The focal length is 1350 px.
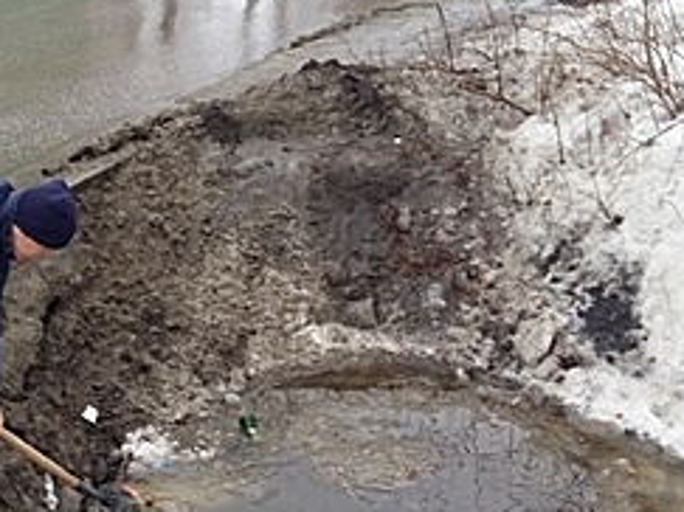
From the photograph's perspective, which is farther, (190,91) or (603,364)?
(190,91)

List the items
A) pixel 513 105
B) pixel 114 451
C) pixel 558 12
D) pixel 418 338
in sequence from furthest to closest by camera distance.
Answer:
pixel 558 12 > pixel 513 105 > pixel 418 338 > pixel 114 451

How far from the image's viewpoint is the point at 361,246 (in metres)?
7.45

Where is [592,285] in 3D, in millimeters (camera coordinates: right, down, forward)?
(1247, 152, 6978)

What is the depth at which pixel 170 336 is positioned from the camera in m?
6.64

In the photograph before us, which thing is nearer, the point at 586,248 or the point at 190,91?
the point at 586,248

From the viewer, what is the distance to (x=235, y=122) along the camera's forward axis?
26.8 ft

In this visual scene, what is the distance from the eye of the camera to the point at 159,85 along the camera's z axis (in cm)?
965

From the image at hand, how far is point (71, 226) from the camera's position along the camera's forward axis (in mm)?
4106

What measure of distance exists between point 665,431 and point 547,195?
171cm

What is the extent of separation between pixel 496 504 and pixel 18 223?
252 cm

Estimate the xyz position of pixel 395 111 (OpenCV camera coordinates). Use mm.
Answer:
(312, -865, 8238)

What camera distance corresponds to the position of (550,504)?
224 inches

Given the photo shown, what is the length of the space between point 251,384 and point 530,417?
132cm

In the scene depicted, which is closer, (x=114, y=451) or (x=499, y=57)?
(x=114, y=451)

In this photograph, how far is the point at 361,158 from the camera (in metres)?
7.86

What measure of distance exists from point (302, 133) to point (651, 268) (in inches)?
91.0

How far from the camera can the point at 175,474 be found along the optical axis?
18.7ft

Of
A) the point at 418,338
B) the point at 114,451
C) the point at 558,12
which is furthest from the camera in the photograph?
the point at 558,12

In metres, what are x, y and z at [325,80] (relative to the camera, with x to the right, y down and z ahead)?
(-0.11, -1.11, 8.64)

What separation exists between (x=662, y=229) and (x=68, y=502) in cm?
338

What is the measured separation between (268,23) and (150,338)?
6.15m

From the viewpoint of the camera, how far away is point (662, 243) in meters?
6.93
